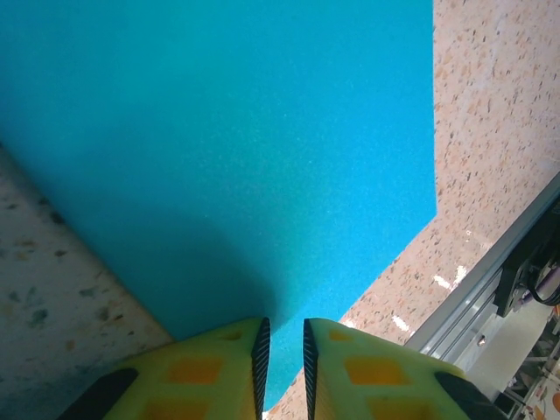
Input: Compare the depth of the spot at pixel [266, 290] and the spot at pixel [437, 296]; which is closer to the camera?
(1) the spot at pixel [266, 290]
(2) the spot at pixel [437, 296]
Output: 1
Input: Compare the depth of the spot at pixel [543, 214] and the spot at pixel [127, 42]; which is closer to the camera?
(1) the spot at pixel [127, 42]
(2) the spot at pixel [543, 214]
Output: 1
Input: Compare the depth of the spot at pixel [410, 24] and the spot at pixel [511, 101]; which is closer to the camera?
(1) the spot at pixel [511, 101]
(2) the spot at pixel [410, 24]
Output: 2
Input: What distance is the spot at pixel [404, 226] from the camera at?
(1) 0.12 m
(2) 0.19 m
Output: 1
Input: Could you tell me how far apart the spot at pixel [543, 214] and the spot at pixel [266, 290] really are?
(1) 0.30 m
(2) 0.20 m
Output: 1
